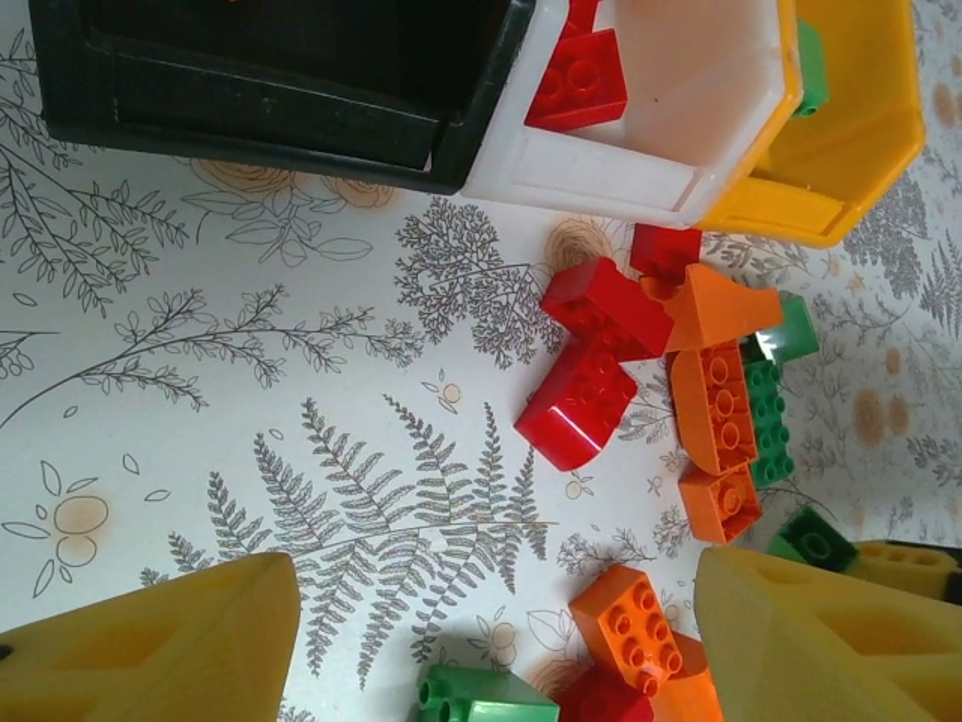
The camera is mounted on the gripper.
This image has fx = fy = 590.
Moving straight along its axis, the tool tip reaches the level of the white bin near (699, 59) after 22 centimetres.
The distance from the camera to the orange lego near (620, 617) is 24 centimetres.
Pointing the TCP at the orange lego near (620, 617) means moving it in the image down.
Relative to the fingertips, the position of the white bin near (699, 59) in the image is higher.
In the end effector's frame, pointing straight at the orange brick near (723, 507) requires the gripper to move down.
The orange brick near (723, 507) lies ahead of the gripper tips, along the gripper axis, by 16 centimetres.
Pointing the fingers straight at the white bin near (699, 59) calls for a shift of 9 centimetres to the right and 8 centimetres up.
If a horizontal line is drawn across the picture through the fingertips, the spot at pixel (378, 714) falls below it.
